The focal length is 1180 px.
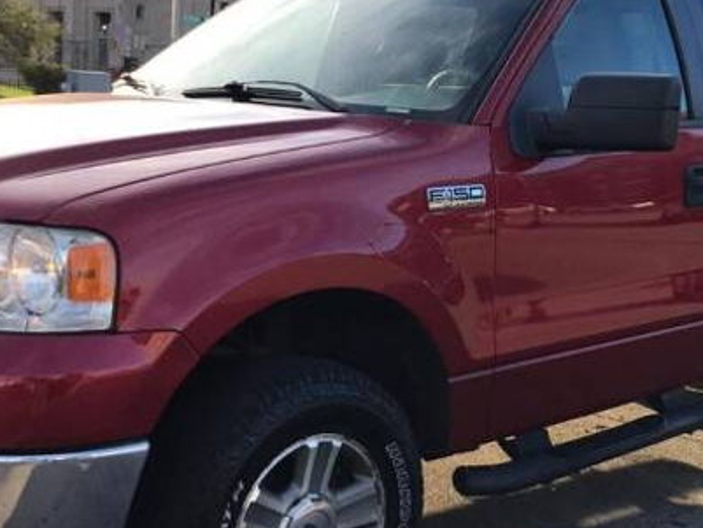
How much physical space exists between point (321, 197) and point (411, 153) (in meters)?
0.38

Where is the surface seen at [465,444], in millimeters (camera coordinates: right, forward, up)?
(356, 3658, -564)

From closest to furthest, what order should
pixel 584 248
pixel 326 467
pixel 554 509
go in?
1. pixel 326 467
2. pixel 584 248
3. pixel 554 509

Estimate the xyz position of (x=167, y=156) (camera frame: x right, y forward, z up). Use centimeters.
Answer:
(-48, 307, 28)

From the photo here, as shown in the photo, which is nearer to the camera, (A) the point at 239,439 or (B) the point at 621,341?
(A) the point at 239,439

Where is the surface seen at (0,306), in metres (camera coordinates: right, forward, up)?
(-0.80, 2.68, -0.10)

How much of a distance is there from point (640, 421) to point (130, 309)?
239cm

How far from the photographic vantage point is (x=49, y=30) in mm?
47399

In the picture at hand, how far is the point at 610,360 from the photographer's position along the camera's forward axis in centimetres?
402

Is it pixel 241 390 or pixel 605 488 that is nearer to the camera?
pixel 241 390

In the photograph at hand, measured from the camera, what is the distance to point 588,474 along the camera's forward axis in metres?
5.24

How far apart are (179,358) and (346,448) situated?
639 mm

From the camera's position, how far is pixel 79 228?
2703 mm

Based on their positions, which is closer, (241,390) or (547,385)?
(241,390)

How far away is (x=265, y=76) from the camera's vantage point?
4.12m

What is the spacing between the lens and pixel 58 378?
2611 mm

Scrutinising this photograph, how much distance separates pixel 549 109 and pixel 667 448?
260cm

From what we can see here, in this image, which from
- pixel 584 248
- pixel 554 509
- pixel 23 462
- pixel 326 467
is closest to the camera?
pixel 23 462

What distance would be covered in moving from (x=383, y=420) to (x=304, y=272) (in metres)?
0.49

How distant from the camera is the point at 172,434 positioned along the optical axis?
2951 mm

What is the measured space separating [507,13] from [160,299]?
1.70 meters

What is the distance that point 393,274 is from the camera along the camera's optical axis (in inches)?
127

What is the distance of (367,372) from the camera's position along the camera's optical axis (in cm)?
355
